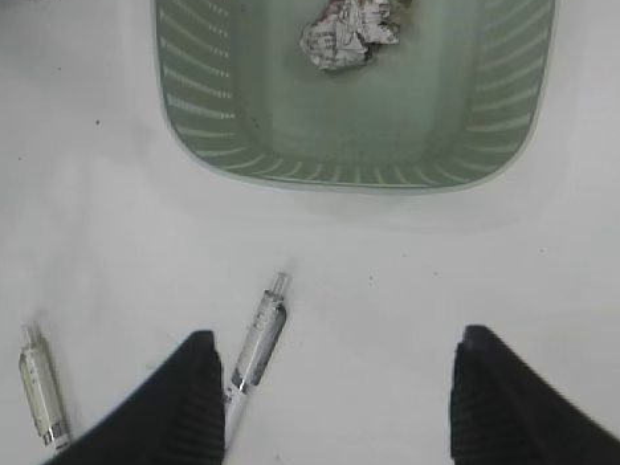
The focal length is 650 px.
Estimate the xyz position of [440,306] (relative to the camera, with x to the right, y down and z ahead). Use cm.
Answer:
(6.8, 3.9, 33.9)

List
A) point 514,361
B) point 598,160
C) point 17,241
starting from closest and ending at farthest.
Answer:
point 514,361, point 598,160, point 17,241

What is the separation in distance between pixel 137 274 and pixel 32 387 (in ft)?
0.254

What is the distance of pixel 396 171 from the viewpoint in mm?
317

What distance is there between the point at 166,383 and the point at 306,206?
0.249 metres

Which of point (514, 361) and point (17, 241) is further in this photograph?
point (17, 241)

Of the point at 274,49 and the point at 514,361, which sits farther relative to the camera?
the point at 274,49

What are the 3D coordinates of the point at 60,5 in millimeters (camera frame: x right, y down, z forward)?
(-131, -119, 347)

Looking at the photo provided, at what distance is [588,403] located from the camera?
1.101ft

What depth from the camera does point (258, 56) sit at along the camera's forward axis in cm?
33.4

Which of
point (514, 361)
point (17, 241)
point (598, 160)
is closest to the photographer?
point (514, 361)

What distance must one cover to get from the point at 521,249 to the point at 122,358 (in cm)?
21.8

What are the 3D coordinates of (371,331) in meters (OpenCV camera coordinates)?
(0.033, 0.052, 0.343)

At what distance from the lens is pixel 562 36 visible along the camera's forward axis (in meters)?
0.327

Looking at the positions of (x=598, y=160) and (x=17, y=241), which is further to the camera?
(x=17, y=241)

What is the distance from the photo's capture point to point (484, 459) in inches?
3.88

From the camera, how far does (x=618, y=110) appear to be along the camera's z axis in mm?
326

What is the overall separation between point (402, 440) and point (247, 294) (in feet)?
0.366

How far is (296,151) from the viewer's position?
0.335 m

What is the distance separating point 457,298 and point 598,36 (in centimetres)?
15.3

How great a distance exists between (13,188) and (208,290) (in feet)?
0.382

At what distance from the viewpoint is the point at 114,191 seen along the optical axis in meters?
0.349

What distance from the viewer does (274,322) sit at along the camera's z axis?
339 millimetres
